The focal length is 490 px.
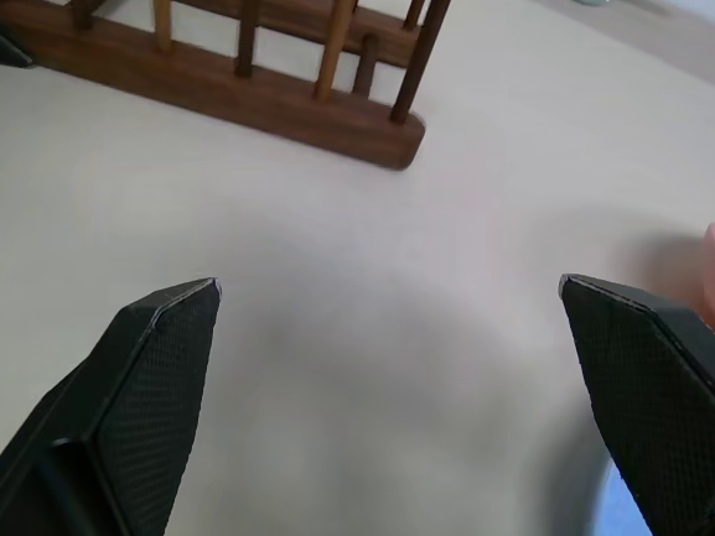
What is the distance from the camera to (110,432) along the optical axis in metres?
0.06

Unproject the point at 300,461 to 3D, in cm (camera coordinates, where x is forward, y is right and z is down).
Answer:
(13.8, -1.6, 5.5)

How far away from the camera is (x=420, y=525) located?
5.52 inches

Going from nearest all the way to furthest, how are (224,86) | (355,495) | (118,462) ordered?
(118,462) → (355,495) → (224,86)

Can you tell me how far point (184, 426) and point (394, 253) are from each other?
0.14m

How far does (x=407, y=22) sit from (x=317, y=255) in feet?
0.60

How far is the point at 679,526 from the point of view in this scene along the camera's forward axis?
0.07m

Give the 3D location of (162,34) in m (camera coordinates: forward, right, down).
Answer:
(0.213, -0.087, -0.105)

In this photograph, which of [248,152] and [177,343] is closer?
[177,343]

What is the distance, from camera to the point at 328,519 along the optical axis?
132 millimetres

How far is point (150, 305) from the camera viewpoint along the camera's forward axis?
0.251 ft

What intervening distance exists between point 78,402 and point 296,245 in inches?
5.52

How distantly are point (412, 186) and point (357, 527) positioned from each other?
0.16 m

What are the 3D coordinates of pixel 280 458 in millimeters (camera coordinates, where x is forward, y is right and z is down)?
(136, -21, 53)

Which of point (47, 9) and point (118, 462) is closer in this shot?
point (118, 462)

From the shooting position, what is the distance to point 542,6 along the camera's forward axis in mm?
451

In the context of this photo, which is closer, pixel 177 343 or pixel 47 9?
pixel 177 343

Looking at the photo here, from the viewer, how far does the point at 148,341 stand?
0.227 feet

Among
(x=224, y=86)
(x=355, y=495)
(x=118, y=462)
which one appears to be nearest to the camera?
(x=118, y=462)

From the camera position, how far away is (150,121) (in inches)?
8.64

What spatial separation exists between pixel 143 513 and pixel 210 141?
0.18 metres

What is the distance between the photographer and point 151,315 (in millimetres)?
74

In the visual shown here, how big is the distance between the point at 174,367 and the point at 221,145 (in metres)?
0.17
